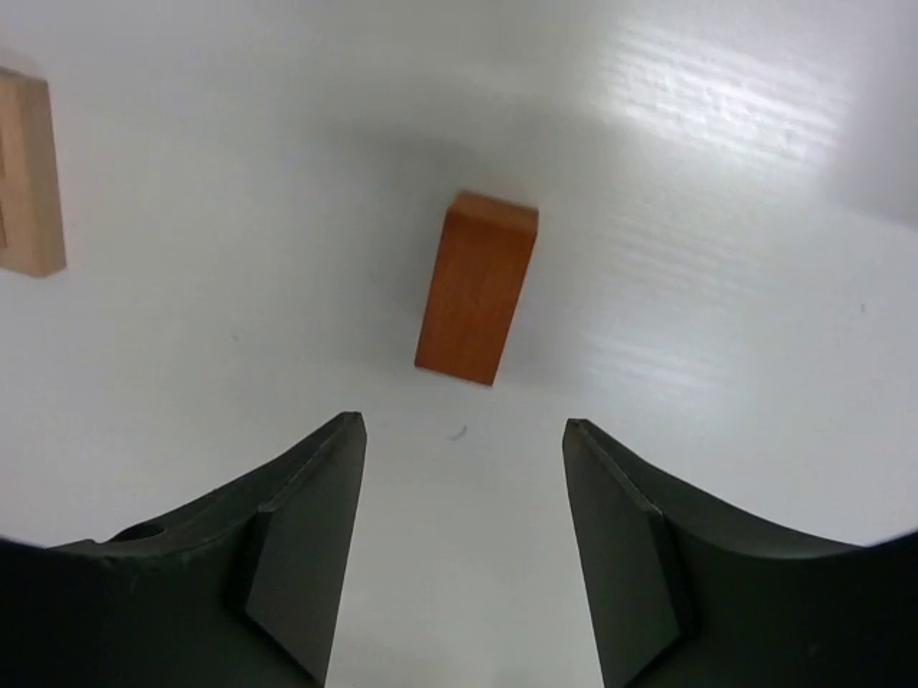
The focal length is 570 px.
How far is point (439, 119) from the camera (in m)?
0.19
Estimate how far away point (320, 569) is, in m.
0.11
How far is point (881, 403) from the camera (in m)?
0.22
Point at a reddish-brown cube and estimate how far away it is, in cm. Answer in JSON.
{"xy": [489, 232], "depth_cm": 17.4}
